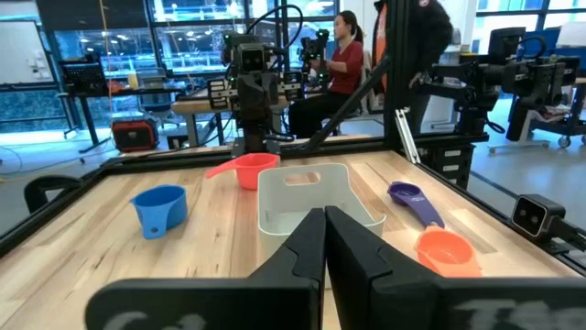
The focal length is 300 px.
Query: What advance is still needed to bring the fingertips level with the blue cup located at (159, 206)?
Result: Approx. 0.291m.
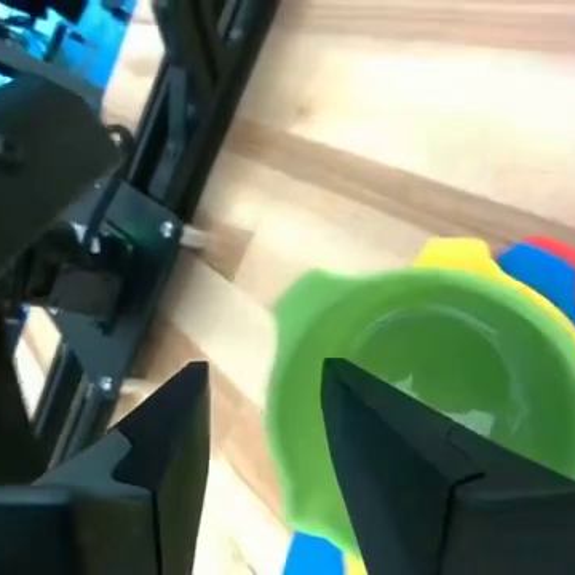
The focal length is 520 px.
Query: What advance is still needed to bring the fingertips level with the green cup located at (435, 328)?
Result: Approx. 0.024m.
